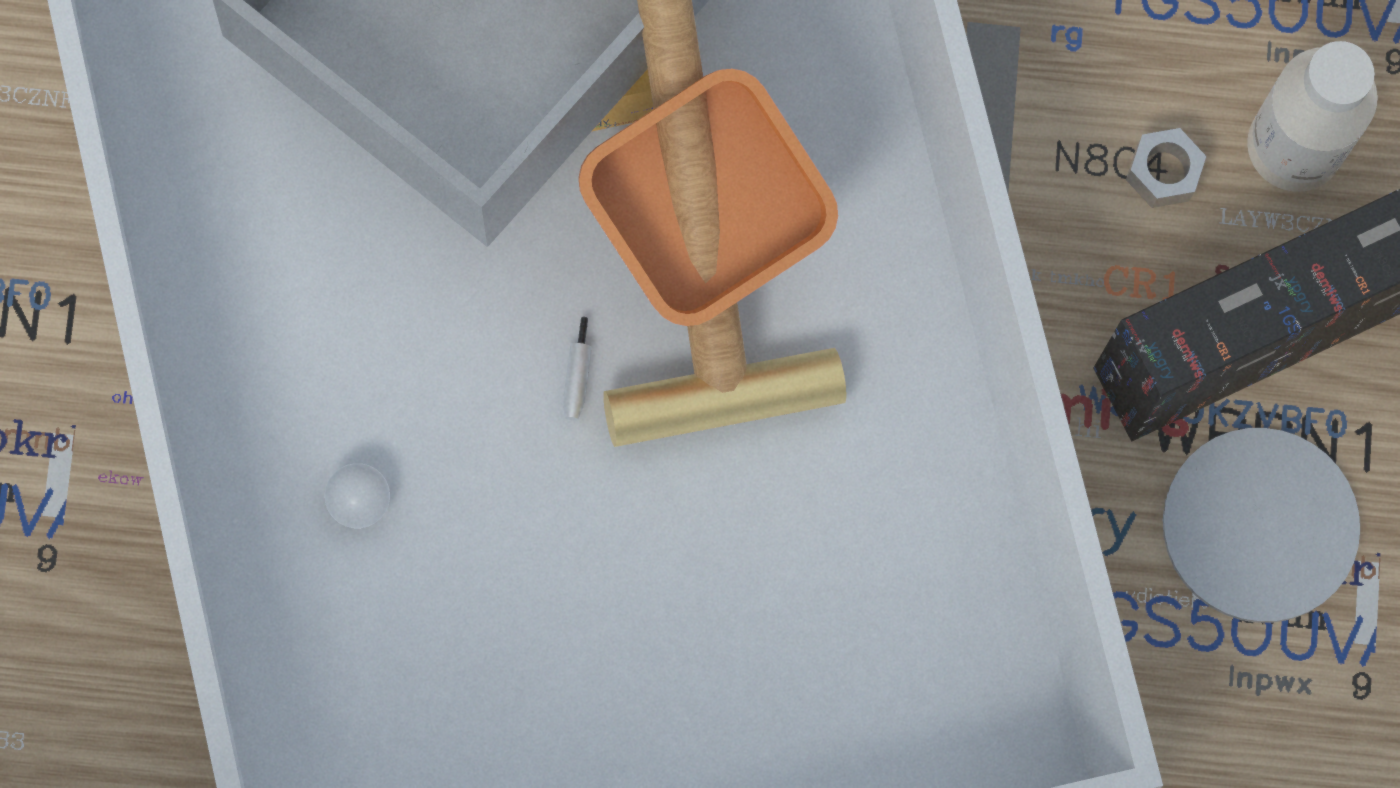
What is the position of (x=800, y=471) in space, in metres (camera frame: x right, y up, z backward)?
(0.047, -0.036, -2.081)

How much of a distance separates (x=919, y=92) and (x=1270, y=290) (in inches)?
7.95

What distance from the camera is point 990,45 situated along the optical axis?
2139 mm

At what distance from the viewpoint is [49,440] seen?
81.42 inches

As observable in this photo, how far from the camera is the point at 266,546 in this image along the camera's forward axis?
205.9 cm

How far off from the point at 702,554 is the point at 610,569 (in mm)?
43

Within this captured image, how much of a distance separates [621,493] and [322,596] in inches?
5.78

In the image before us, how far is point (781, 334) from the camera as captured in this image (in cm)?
209.6

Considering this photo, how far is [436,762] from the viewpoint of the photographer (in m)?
2.039

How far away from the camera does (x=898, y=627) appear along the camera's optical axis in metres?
2.066

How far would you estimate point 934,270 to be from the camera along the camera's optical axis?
2.107m

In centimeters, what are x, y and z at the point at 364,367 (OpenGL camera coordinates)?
(-15.7, 1.2, -208.1)

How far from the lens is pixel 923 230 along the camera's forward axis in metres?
2.112

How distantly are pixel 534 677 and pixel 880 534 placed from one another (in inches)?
6.89

